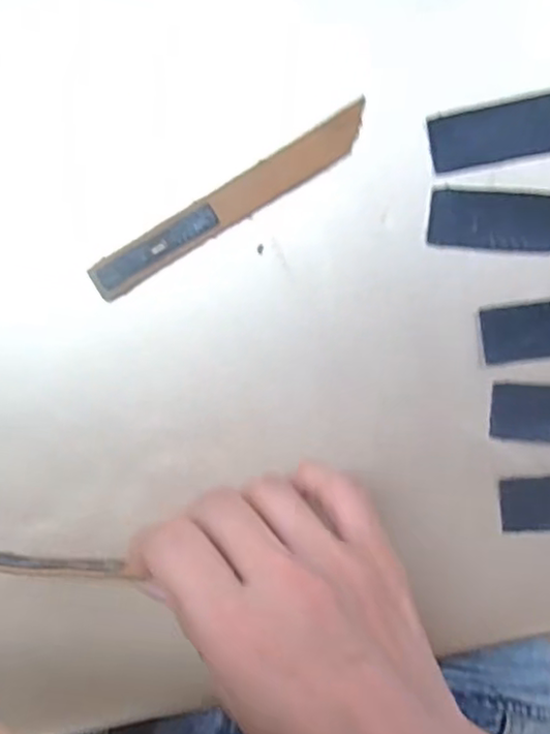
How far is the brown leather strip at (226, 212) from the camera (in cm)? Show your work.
Endpoints: (96, 288), (362, 121)
Actual span ≈ 12.7 cm
Span in pixels = √((362 - 96)² + (288 - 121)²) = 314 px
Focal length ≈ 680 px
Depth = focal length × actual span / span in pixels = 680 × 12.7 / 314 = 27.5 cm
